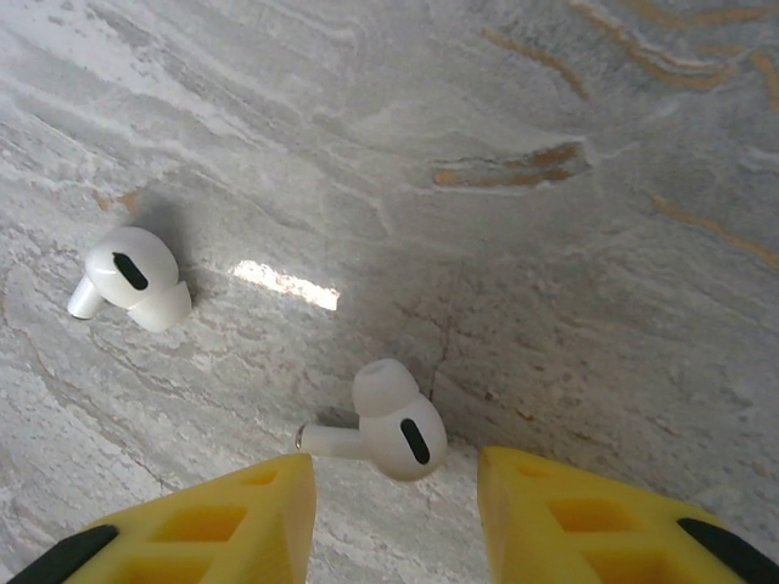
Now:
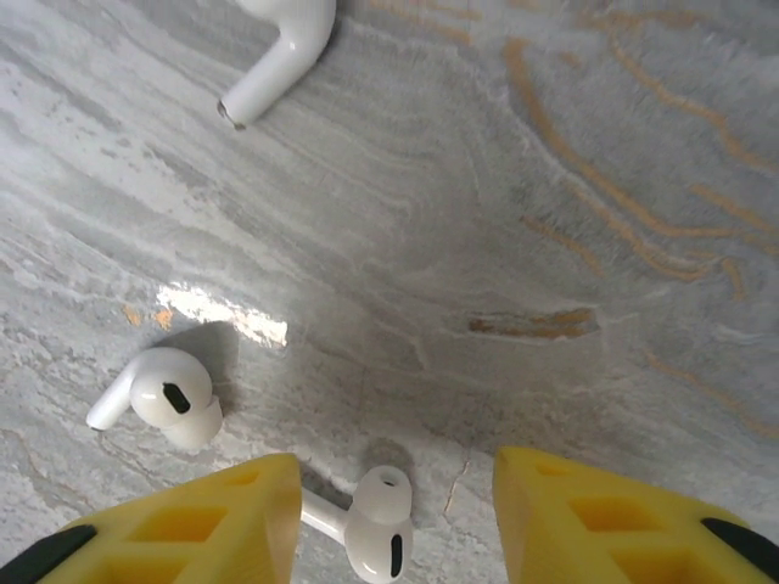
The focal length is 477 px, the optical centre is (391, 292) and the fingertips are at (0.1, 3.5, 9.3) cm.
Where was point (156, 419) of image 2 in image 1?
[119, 298]
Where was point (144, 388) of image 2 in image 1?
[97, 262]
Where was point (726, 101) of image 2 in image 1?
out of view
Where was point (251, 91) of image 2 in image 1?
out of view
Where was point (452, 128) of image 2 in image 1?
out of view
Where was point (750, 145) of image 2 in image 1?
out of view
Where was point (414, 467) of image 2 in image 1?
[389, 355]
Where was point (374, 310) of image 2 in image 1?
[329, 170]
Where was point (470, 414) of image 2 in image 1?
[445, 288]
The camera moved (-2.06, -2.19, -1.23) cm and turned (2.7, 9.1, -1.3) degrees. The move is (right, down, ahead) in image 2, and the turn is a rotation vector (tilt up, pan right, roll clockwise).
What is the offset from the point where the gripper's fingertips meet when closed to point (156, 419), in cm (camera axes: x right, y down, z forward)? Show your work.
Same point in image 1: (119, 298)
Lens distortion: small
With the camera's turn undone = (119, 298) rotated by (-2.7, -9.1, 1.3) degrees = (7, 315)
Parallax in x = 7 − 156 = -149 px
Pixels from centre = 7 − 391 = -384 px
Depth = (focal length × move right − pixels from centre × move ahead) ÷ parallax = (477 × (-2.06) − (-384) × (-1.23)) ÷ (-149) = (-982.62 − 472.32) ÷ (-149) = -1454.94 ÷ (-149) = 9.8 cm
Right of the camera = (x − centre x) × depth ÷ focal length = (156 − 391) × 9.8 ÷ 477 = -4.8 cm
Down from the camera = (y − centre y) × depth ÷ focal length = (419 − 292) × 9.8 ÷ 477 = 2.6 cm
Offset = (right, down, depth) − fingertips = (-4.8, 2.6, 9.8) − (0.1, 3.5, 9.3) = (-4.9, -0.9, 0.5) cm
If I closed now, would that point be between the fingertips? maybe
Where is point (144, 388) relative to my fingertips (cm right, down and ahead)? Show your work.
Same point in image 1: (97, 262)
Lens distortion: small
With the camera's turn undone = (97, 262) rotated by (-2.7, -9.1, 1.3) degrees = (-18, 274)
Parallax in x = -18 − 144 = -162 px
Pixels from centre = -18 − 391 = -409 px
Depth = (focal length × move right − pixels from centre × move ahead) ÷ parallax = (477 × (-2.06) − (-409) × (-1.23)) ÷ (-162) = (-982.62 − 503.07) ÷ (-162) = -1485.69 ÷ (-162) = 9.2 cm
Right of the camera = (x − centre x) × depth ÷ focal length = (144 − 391) × 9.2 ÷ 477 = -4.8 cm
Down from the camera = (y − centre y) × depth ÷ focal length = (388 − 292) × 9.2 ÷ 477 = 1.9 cm
Offset = (right, down, depth) − fingertips = (-4.8, 1.9, 9.2) − (0.1, 3.5, 9.3) = (-4.9, -1.6, -0.1) cm
If I closed now, would that point be between the fingertips? maybe
